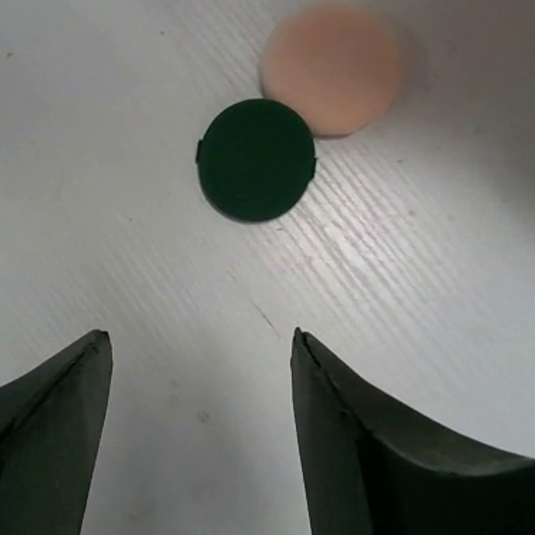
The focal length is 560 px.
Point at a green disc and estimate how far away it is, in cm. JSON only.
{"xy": [256, 150], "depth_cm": 24.6}
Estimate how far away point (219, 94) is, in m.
0.25
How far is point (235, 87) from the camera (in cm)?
25.3
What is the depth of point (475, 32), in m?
0.25
